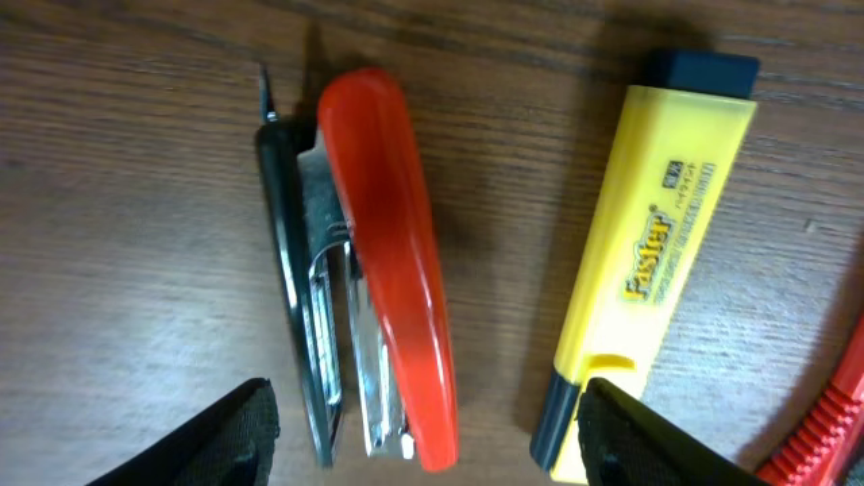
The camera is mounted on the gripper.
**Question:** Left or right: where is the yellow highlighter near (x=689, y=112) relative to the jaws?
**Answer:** Right.

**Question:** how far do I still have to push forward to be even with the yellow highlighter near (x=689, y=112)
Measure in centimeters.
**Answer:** About 2.1 centimeters.

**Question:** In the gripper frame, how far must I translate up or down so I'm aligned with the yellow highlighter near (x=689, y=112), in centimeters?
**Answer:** Up: 5.7 centimeters.

